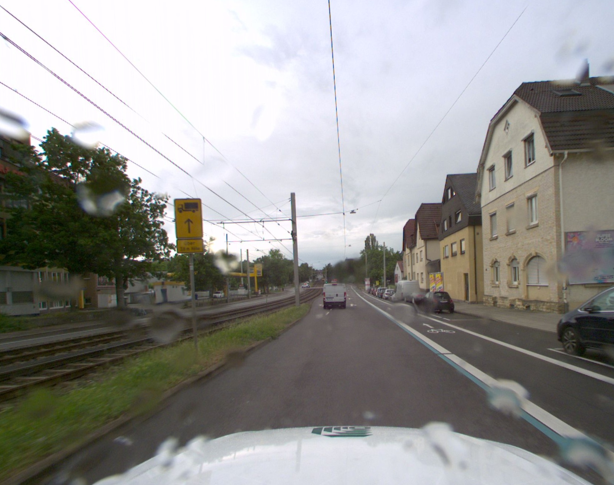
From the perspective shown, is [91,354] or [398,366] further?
[91,354]

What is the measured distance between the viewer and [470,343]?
31.4ft

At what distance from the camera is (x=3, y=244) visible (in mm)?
28243

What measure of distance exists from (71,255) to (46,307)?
1902 cm

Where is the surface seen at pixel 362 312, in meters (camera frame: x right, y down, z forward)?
(4.16, 5.04, 25.51)

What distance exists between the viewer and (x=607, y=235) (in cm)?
1634

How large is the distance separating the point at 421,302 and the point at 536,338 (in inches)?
732

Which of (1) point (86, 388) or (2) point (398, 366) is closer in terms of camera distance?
(1) point (86, 388)

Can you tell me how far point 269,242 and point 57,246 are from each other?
15.5 metres

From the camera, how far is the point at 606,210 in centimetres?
1652

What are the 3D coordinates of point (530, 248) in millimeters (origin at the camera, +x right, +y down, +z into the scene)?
(12641, 331, 19386)

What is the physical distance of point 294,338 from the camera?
11808mm

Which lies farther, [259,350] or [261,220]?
[261,220]

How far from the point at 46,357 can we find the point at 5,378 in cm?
295

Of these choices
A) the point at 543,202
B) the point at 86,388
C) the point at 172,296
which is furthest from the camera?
the point at 172,296

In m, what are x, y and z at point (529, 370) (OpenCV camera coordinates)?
(4.15, 2.34, 6.13)

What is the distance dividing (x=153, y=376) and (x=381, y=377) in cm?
377

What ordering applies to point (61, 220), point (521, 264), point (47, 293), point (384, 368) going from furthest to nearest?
point (47, 293) > point (61, 220) > point (521, 264) > point (384, 368)

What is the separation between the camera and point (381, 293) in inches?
2255

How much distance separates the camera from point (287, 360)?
7.79 metres

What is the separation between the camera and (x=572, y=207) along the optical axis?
55.1 feet

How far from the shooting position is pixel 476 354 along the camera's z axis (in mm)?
7929

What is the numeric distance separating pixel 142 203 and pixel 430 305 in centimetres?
2049
